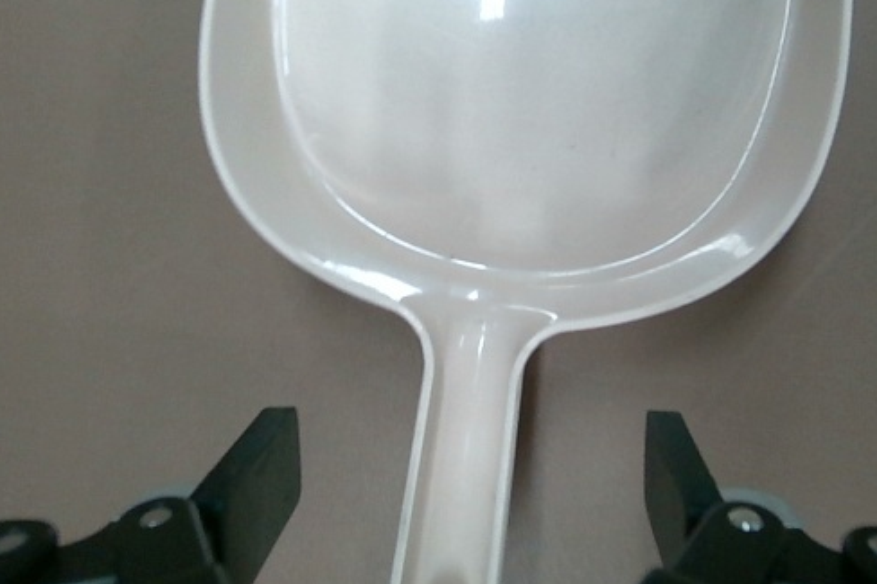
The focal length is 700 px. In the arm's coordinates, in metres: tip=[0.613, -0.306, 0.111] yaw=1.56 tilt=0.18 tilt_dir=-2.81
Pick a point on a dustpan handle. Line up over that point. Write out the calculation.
Dustpan handle: at (469, 450)
Going straight down, the gripper lands at: (493, 407)
Gap right in the picture ≈ -0.007 m
Gap up in the picture ≈ -0.012 m
Picture right, in the arm's axes = (cos(yaw), sin(yaw)) = (cos(1.56), sin(1.56)) = (0.011, 1.000)
Picture up, in the arm's axes = (-sin(yaw), cos(yaw)) = (-1.000, 0.011)
Move = gap right · picture right + gap up · picture up = -0.007 · (0.011, 1.000) + (-0.012) · (-1.000, 0.011) = (0.012, -0.007) m
Goal = tip + move = (0.613, -0.306) + (0.012, -0.007) = (0.625, -0.313) m
Length of the move = √(0.012² + (-0.007)²) = 0.014 m
Lined up to begin with (within 0.02 m)? 0.014 < 0.02, so yes
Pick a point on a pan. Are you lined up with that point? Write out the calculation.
Pan: at (529, 99)
Going straight down, the gripper lands at: (493, 407)
Gap right in the picture ≈ 0.012 m
Gap up in the picture ≈ 0.109 m
Picture right, in the arm's axes = (cos(yaw), sin(yaw)) = (cos(1.56), sin(1.56)) = (0.011, 1.000)
Picture up, in the arm's axes = (-sin(yaw), cos(yaw)) = (-1.000, 0.011)
Move = gap right · picture right + gap up · picture up = 0.012 · (0.011, 1.000) + 0.109 · (-1.000, 0.011) = (-0.109, 0.013) m
Goal = tip + move = (0.613, -0.306) + (-0.109, 0.013) = (0.504, -0.293) m
Length of the move = √((-0.109)² + 0.013²) = 0.110 m
Lined up (within 0.02 m)? 0.110 ≥ 0.02, so no
